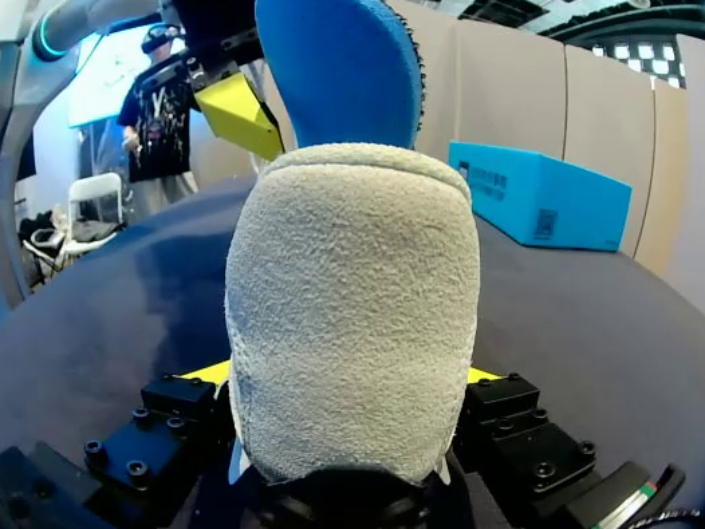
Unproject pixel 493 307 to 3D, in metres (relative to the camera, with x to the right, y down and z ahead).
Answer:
(0.125, 0.038, 0.225)

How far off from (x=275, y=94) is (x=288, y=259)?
1975 millimetres

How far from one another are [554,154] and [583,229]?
165.4cm

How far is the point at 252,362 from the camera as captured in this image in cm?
6.2

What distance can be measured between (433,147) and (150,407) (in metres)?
1.852

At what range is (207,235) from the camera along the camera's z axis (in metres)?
0.347

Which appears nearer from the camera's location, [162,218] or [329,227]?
[329,227]

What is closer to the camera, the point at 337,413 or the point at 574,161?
the point at 337,413

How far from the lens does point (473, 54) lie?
1.355 m

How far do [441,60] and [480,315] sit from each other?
1842mm

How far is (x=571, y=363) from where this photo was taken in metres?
0.153

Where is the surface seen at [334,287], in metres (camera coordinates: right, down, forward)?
(-0.004, 0.005, 0.059)

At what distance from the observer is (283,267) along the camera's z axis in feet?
0.201

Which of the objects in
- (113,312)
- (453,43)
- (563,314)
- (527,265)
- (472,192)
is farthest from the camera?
(453,43)

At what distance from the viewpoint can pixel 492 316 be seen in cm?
21.2

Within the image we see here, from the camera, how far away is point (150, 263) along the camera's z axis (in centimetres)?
26.1

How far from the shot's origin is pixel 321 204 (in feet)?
0.196
